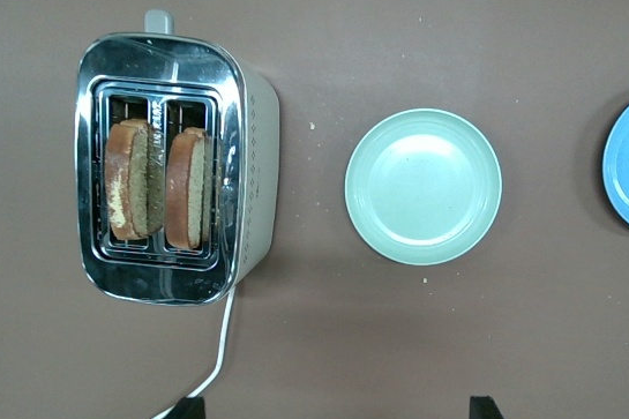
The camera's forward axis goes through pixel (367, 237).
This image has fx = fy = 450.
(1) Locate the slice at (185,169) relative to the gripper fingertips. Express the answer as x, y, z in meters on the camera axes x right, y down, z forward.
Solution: -0.140, -0.118, 0.204
